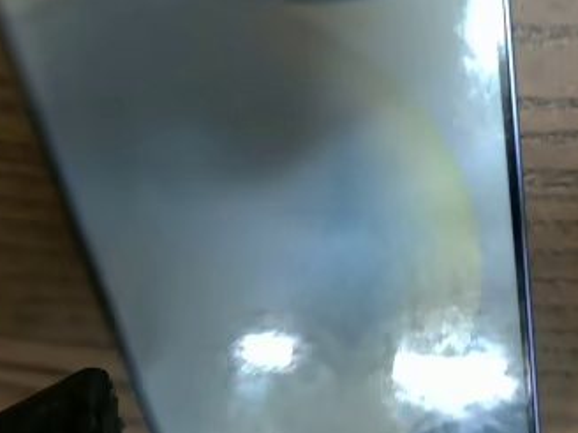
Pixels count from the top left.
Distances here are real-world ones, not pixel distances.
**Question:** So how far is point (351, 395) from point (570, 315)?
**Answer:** I get 2 inches.

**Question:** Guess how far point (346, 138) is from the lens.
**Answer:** 4 inches or so.

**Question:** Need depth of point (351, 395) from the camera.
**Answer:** Maybe 4 inches.

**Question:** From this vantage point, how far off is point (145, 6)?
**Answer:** Point (145, 6) sits about 4 inches away.

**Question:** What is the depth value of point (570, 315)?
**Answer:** Looks like 4 inches.

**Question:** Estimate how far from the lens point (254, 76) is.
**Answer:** It's roughly 4 inches from the lens.

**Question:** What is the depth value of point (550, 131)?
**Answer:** Somewhere near 4 inches.

